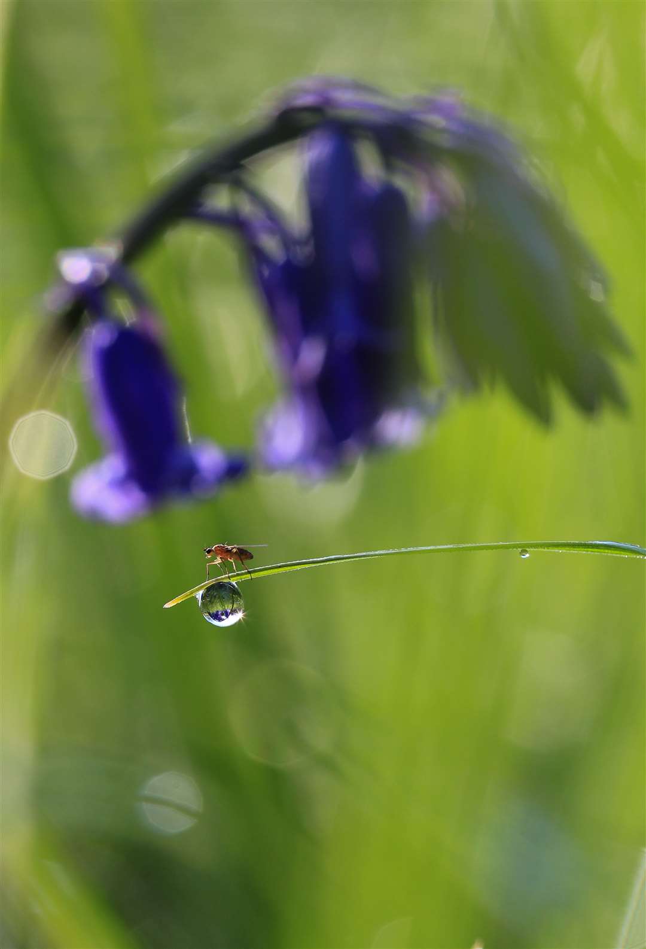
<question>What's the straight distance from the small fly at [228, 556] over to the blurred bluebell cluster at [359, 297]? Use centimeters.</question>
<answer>about 2.3 cm</answer>
